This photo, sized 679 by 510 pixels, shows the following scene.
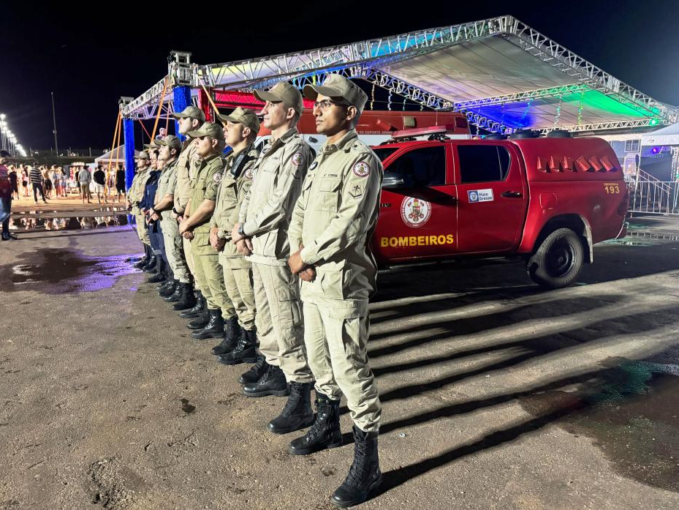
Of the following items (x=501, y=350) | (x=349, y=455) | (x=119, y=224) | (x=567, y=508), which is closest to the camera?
(x=567, y=508)

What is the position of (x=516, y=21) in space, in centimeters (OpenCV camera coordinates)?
(433, -571, 1233)

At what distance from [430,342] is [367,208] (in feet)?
8.30

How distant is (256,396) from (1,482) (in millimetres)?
1503

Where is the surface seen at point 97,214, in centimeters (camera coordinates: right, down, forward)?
(-818, -136, 1661)

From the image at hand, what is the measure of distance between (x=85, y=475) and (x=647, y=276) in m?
7.55

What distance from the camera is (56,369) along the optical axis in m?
3.86

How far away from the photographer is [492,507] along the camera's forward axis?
7.54 feet

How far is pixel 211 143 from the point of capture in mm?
4408

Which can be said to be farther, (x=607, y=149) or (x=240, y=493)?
(x=607, y=149)

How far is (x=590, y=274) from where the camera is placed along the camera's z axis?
7.50 meters

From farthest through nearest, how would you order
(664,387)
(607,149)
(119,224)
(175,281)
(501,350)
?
(119,224), (607,149), (175,281), (501,350), (664,387)

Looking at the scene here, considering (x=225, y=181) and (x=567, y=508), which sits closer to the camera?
(x=567, y=508)

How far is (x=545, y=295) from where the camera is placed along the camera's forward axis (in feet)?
20.6

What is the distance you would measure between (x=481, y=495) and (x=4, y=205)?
11.3 metres

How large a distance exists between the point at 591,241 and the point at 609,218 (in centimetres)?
51

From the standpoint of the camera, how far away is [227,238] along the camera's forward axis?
376cm

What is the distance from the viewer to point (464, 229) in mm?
6028

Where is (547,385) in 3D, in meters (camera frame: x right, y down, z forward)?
(1.51, 0.95, 3.67)

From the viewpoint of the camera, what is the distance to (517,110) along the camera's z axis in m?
19.1

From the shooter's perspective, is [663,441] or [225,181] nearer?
[663,441]

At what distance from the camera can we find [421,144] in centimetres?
606

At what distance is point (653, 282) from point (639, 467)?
5225 millimetres
